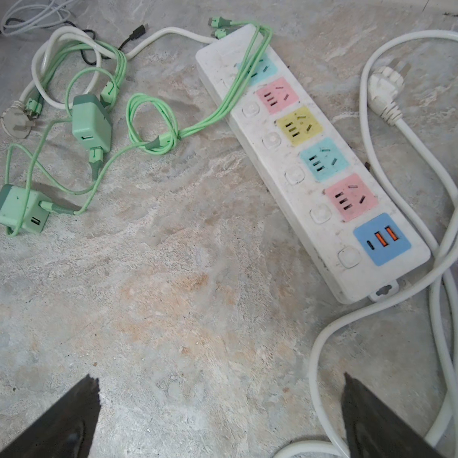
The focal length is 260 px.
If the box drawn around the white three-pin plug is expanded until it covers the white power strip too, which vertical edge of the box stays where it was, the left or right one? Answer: Right
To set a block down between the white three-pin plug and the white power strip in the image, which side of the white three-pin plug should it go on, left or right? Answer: Left
